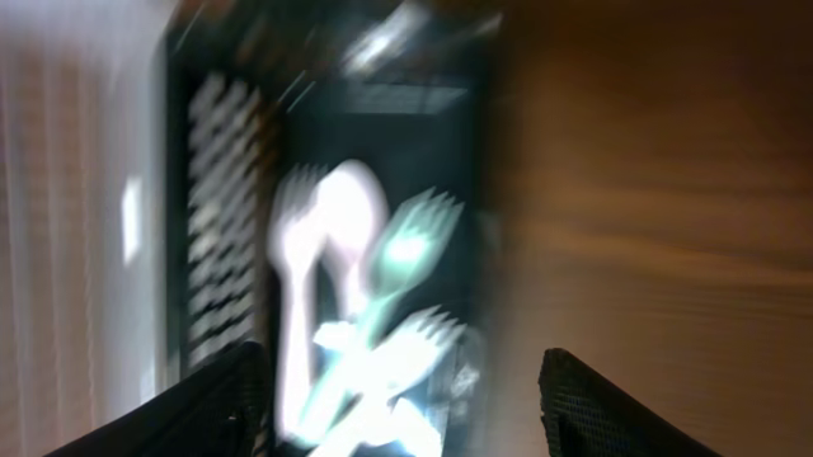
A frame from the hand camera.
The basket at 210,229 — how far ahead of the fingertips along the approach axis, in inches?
3.9 in

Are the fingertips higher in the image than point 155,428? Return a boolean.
true

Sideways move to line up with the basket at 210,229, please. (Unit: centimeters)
8.9 cm to the left

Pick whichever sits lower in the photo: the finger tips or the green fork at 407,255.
the finger tips

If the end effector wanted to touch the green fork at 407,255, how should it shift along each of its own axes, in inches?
0.1 in to the right, 1.6 in down and 5.3 in forward

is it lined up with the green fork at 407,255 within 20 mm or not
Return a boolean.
false

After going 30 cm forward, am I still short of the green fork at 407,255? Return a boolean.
false

